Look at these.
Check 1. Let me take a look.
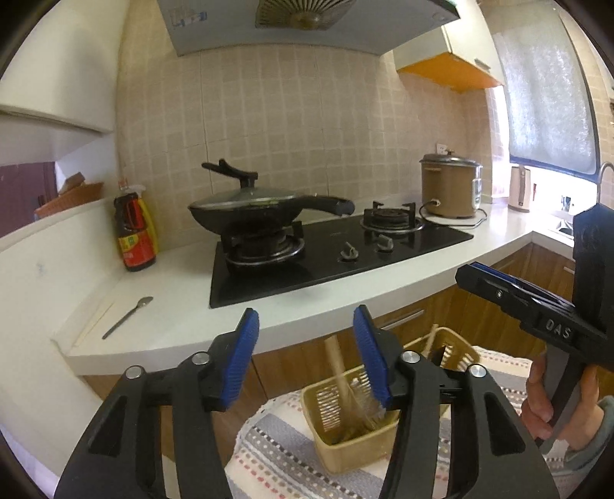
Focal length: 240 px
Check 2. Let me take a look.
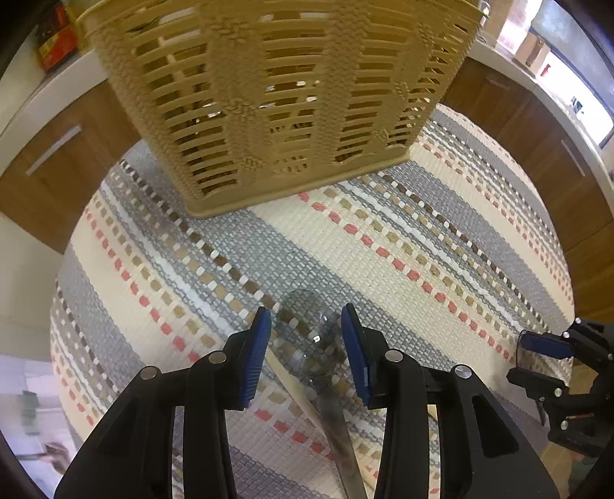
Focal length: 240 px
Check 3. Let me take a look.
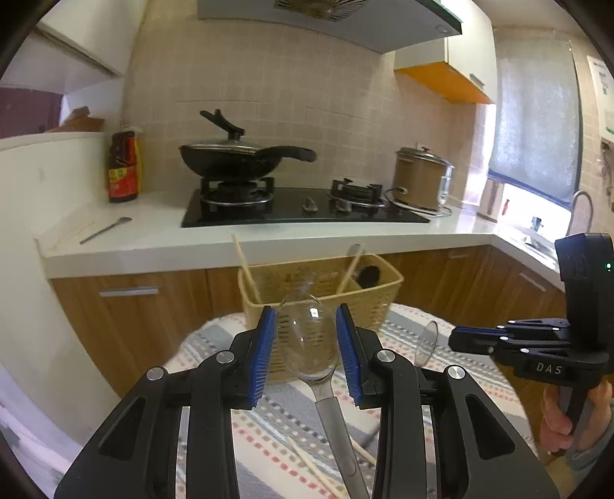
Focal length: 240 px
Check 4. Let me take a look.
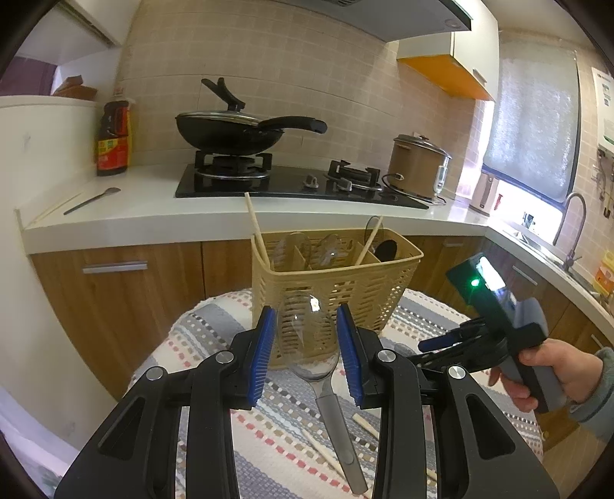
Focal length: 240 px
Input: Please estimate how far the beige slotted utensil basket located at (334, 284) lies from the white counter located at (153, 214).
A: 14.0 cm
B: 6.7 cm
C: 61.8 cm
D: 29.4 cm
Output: D
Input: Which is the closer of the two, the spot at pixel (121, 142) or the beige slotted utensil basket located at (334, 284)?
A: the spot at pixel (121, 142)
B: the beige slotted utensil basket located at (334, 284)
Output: B
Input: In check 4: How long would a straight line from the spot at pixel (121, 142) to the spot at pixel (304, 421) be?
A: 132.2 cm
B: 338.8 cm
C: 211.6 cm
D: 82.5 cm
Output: D
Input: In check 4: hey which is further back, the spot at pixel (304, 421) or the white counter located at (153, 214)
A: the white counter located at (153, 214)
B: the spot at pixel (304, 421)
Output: A
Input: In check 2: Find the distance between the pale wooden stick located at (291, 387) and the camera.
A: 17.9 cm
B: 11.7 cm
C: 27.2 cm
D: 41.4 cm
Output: B
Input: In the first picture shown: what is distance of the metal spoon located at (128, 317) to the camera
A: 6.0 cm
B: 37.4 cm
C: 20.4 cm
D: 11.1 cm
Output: B
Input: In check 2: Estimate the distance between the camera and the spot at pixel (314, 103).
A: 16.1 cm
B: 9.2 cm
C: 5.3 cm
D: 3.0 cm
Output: B
